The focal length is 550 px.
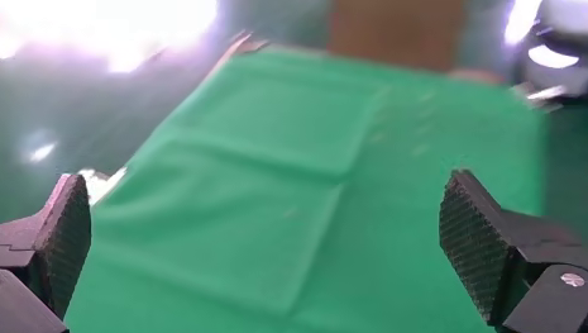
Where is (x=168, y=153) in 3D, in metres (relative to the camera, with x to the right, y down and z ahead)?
(-0.188, -0.019, 0.804)

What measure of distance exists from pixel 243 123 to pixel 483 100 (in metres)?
0.434

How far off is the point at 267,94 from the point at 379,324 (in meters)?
0.465

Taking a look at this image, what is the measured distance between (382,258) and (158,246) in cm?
27.9

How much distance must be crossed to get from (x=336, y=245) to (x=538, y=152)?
1.303ft

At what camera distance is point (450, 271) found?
69.8cm

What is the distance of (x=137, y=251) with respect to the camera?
660 millimetres

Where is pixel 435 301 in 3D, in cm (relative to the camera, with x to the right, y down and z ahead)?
(16.0, 15.6, 65.9)

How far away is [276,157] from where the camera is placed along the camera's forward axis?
0.827 metres

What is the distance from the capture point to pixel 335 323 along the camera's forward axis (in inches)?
24.42

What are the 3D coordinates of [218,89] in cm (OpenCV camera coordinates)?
(-13.4, -13.4, 95.0)

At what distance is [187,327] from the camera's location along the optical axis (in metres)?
0.592

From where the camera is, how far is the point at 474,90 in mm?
1033

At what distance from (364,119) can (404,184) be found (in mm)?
158

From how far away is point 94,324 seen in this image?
0.576 meters

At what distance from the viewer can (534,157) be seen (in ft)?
2.929

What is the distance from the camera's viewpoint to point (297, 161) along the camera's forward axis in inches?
32.50

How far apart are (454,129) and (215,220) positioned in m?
0.442
